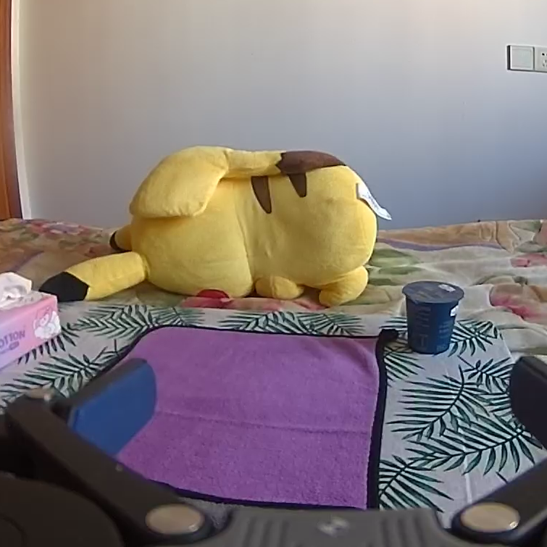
If the yellow plush toy and the dark blue cup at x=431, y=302 exchange spots in this image, where does the yellow plush toy sit relative to the dark blue cup, right or left?
1: left 2: right
Answer:
2
Were the wrist camera rolled upside down about its lens axis, would the yellow plush toy show up to the right or left of the dark blue cup?
1: right 2: left
Answer:
1
